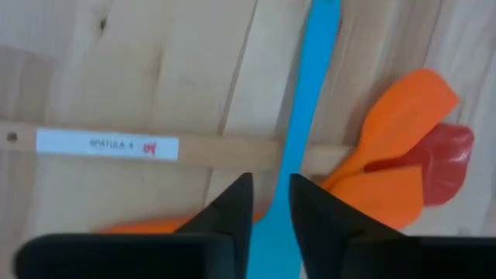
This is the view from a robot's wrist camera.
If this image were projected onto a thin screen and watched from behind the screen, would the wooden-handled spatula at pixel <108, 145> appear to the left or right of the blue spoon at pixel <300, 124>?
right
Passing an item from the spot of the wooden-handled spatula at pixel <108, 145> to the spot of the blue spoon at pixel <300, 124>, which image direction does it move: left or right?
right
